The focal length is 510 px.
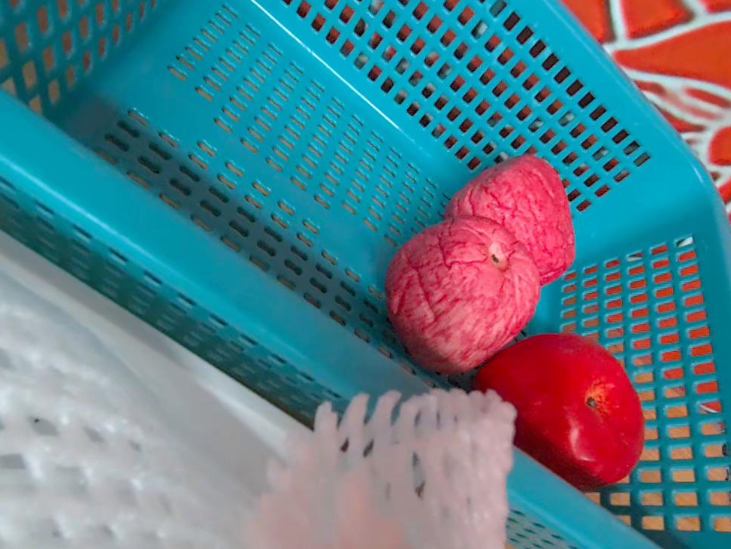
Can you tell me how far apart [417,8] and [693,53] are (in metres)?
0.158

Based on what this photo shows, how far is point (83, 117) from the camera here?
0.683 ft

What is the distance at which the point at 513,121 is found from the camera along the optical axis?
0.323 m

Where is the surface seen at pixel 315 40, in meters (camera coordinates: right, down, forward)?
(-0.031, -0.129, 0.309)

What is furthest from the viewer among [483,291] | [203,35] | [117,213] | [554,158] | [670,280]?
[554,158]

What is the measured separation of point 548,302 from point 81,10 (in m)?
0.302

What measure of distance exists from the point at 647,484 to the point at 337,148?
0.745ft

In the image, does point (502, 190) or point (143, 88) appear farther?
point (502, 190)

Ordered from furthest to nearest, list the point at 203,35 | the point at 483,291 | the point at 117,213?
the point at 203,35 > the point at 483,291 > the point at 117,213

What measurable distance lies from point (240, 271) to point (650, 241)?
0.306m

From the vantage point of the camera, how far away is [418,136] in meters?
0.335

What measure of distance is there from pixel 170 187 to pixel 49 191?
137 millimetres

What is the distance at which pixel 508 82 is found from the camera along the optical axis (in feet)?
1.016

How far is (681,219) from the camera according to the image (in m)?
0.323

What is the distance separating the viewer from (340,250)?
266 mm

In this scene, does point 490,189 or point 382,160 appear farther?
point 382,160

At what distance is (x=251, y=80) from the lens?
277mm

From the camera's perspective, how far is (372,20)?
11.80 inches

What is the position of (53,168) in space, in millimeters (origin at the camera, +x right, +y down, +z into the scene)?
(-57, -18, 90)

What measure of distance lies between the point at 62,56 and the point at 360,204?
0.155m

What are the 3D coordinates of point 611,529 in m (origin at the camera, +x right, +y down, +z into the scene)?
(0.068, 0.066, 0.140)

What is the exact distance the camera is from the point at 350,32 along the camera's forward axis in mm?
305

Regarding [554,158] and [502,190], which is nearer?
[502,190]
